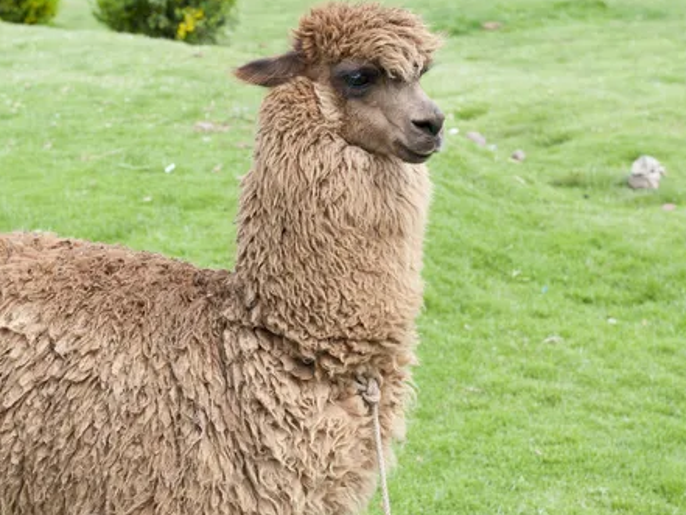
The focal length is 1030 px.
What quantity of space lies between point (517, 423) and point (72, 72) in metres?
8.23

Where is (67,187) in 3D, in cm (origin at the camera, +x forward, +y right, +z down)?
(843, -226, -57)

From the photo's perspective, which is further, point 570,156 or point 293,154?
point 570,156

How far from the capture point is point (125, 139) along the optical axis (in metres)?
9.65

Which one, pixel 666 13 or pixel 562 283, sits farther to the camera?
pixel 666 13

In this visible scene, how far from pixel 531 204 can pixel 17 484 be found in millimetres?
7150

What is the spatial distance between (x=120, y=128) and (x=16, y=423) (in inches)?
293

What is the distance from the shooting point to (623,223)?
9.18 m

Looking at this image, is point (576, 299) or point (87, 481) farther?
point (576, 299)

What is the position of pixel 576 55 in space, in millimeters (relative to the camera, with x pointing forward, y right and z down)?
(16707, 3740, -3243)

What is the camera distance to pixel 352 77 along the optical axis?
9.52 feet

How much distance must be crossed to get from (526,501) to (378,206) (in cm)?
293

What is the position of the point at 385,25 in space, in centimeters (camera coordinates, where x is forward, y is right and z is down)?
(292, 12, -65)

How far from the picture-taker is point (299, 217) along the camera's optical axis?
2918mm

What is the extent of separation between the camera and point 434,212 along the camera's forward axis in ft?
28.8

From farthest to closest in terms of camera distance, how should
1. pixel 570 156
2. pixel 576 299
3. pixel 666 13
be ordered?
pixel 666 13 → pixel 570 156 → pixel 576 299

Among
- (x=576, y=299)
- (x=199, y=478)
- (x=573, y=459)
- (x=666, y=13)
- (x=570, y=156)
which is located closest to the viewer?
(x=199, y=478)

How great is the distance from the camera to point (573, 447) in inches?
231

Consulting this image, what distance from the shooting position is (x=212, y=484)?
281cm

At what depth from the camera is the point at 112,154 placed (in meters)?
9.25

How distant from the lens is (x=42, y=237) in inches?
128

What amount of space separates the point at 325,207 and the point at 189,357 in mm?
579

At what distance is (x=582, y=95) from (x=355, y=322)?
441 inches
